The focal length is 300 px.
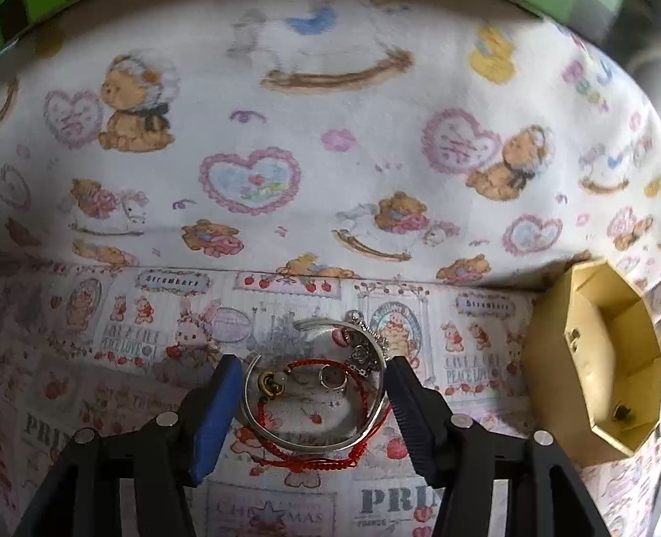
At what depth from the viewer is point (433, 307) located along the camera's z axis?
0.153m

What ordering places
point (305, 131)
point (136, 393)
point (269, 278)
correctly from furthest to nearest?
point (269, 278)
point (136, 393)
point (305, 131)

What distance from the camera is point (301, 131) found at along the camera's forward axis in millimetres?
85

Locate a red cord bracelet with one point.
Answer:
[313,464]

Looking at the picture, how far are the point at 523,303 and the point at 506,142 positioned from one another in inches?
4.64

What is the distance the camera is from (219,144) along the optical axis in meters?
0.087

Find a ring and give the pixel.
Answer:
[332,375]

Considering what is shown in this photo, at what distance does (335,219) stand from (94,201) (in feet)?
0.349

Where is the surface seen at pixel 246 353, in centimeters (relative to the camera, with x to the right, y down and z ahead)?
(-3.8, 3.8, 12.8)

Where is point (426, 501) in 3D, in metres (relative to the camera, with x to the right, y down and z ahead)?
(0.045, 0.101, 0.097)

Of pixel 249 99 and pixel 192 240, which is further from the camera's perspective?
pixel 192 240

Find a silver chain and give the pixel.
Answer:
[362, 348]

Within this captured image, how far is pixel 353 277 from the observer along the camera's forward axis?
155 millimetres

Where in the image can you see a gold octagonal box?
(596, 363)

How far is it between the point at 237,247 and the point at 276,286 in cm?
2.8

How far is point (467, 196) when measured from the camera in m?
0.107

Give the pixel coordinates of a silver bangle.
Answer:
(313,438)

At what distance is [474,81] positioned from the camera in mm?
67

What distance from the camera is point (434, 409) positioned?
0.079 meters

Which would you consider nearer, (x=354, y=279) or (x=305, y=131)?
(x=305, y=131)

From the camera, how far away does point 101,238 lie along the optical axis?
120mm

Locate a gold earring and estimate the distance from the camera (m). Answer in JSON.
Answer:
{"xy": [272, 384], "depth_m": 0.122}

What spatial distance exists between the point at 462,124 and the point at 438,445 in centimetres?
9.4
